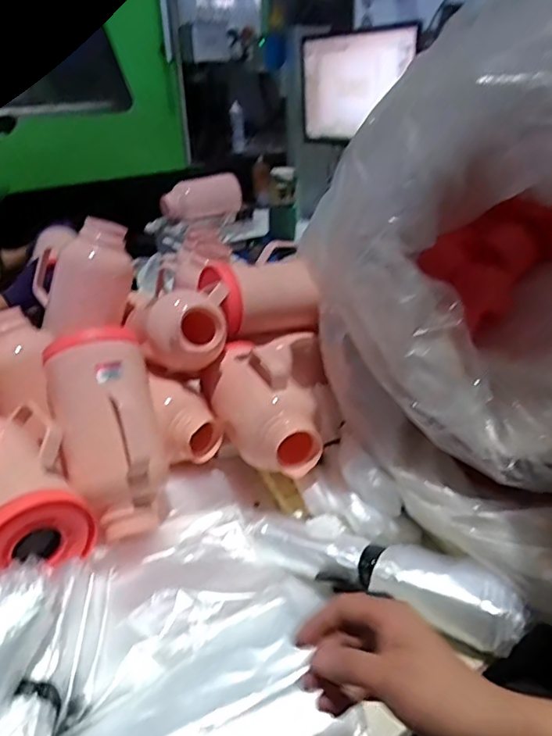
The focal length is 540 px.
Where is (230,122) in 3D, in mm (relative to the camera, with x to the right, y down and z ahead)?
(-206, -1106, 2435)

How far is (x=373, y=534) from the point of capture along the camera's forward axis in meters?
0.690

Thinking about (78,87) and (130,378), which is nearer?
(130,378)

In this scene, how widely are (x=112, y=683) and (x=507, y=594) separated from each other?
424 mm

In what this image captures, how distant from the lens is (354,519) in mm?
700

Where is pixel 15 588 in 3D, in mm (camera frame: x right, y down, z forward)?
(-249, 211, 517)

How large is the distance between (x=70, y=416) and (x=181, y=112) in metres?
1.674

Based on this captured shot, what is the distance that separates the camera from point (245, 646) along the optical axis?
0.574 meters

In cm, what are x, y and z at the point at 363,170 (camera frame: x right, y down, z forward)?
(9.0, -20.5, 56.1)

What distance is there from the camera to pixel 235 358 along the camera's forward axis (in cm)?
85.3

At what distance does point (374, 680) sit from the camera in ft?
1.146

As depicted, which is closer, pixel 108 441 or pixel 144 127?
pixel 108 441

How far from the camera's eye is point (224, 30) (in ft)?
5.313

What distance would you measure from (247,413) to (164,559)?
0.226m

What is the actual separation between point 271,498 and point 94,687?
0.346m

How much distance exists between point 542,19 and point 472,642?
2.277 feet

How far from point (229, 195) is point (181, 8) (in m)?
0.739

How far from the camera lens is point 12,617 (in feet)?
1.635

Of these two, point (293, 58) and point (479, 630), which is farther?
point (293, 58)

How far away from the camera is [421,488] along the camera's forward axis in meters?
0.652

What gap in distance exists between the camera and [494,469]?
2.001 feet

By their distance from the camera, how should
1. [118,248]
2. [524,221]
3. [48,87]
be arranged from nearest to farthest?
1. [524,221]
2. [118,248]
3. [48,87]

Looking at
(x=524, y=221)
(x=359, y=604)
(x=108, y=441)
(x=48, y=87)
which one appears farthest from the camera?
(x=48, y=87)
